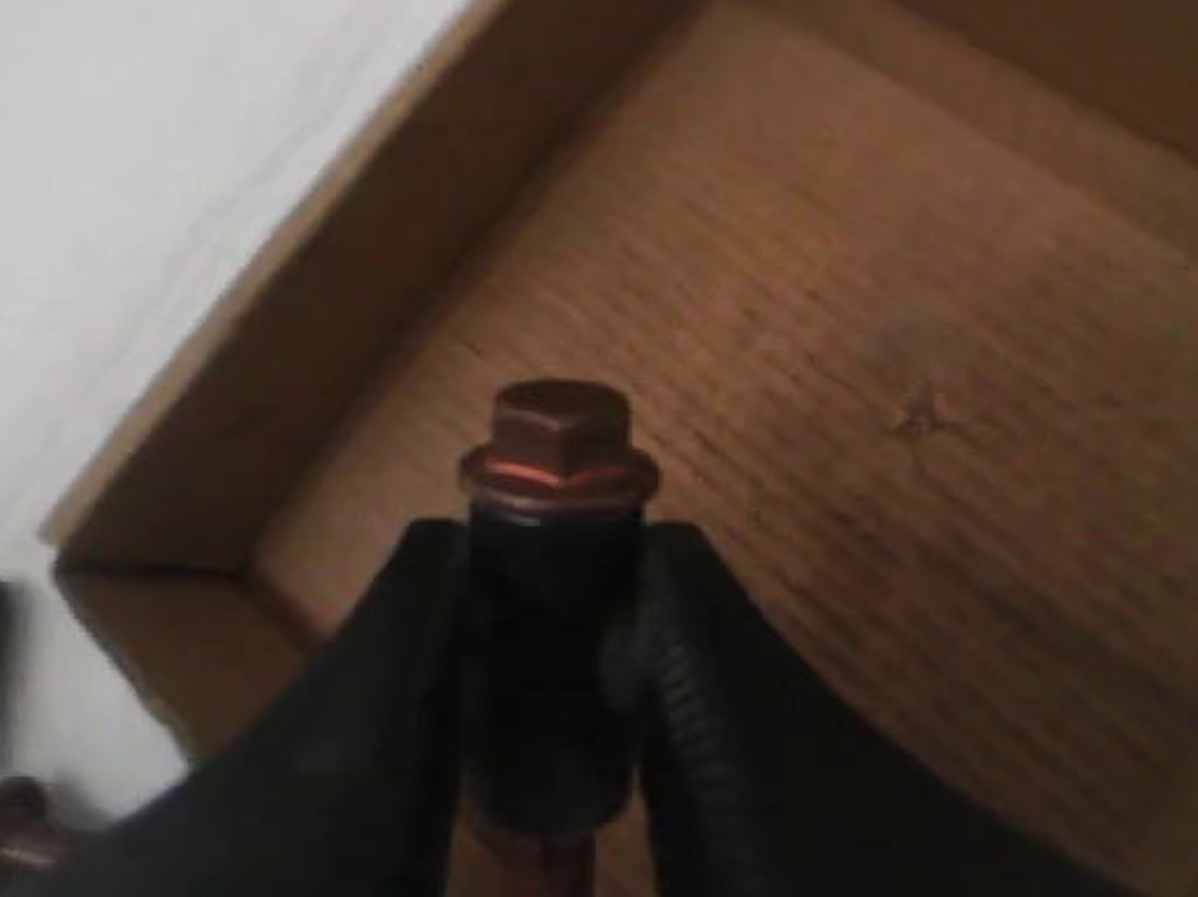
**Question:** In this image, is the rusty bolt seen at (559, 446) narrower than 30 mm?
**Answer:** yes

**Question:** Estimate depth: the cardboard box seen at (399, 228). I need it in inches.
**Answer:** 6.9

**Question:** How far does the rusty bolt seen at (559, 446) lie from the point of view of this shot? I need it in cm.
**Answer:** 10.1

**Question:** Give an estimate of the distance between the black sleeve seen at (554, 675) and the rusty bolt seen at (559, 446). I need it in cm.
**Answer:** 2.1

